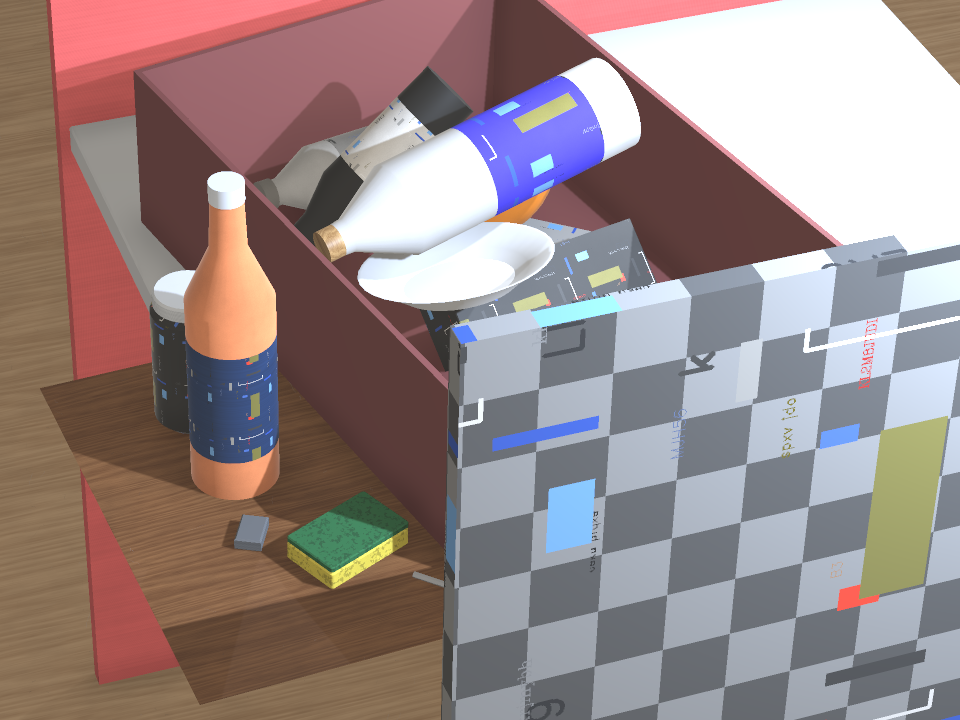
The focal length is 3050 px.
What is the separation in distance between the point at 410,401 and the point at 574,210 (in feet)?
1.61

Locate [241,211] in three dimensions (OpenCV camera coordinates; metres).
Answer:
(-0.192, -0.119, 2.458)

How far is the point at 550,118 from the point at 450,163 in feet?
0.34

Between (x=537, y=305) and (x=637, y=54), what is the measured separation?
1.817ft

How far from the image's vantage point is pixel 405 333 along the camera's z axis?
2.79 m

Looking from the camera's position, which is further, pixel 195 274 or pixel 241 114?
pixel 241 114

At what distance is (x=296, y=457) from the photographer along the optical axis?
2649 millimetres

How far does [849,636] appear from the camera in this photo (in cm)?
218.8

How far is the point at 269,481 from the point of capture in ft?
8.56

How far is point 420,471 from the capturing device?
2549 mm

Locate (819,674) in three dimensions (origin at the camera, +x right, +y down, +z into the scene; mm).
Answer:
(245, 227, 2200)

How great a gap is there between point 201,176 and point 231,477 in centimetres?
32.0

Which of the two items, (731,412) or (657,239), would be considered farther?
(657,239)

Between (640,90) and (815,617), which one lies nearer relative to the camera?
(815,617)

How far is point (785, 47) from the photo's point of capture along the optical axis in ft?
10.53

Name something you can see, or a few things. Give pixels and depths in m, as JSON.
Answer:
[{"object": "plate", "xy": [460, 268], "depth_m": 2.706}, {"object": "block", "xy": [251, 532], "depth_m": 2.551}]

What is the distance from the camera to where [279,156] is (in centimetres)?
297.0

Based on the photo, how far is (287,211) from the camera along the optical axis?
9.650 ft
